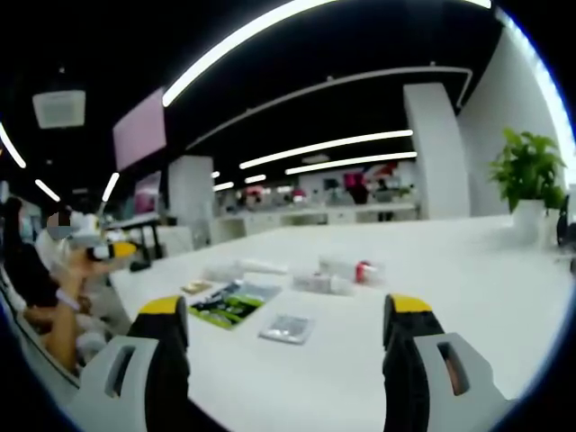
The photo places pixel (180, 283) at a depth of 42.6 centimetres.
The additional distance from the camera to pixel (234, 183), beyond pixel (421, 292), is 497.2 centimetres.
Pixel (272, 247) is at a depth of 81.7 centimetres.
